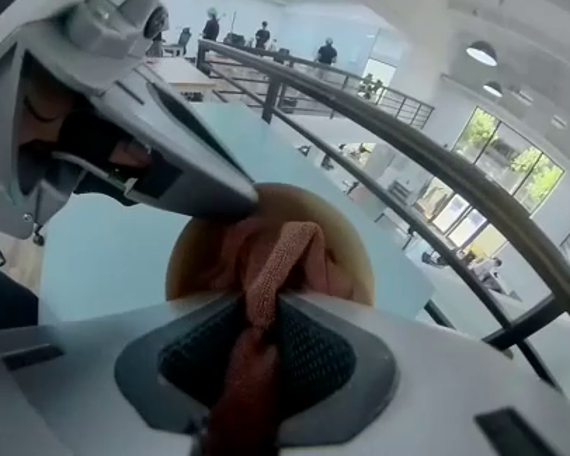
How far is the bowl located at 355,253 from me, looking through this camera in centimeters? No need to be exact.
12 centimetres
How far does the spot at 435,42 lie from the point of view of this shot in centimeters? No need to be exact.
330 centimetres
What's the camera depth reading for the spot at 402,177 in centimeters? No need to be exact.
683 centimetres
How do the spot at 136,31 and the spot at 222,110 compare, which is closer to the camera?
the spot at 136,31
Measure how far the spot at 190,73 and the bowl located at 355,253 are from each other. In centimeters, please. No need to be exact.
194 centimetres
I'd like the distance from the camera to the spot at 421,282. In centimeters, please. No need to be exact.
53 centimetres
I'm trying to tell which is farther from the camera, the spot at 190,73 or the spot at 438,188.
the spot at 438,188
Please determine how far apart the spot at 136,31 and the spot at 435,42 are. In centimeters, please. No need to be exact.
641 centimetres
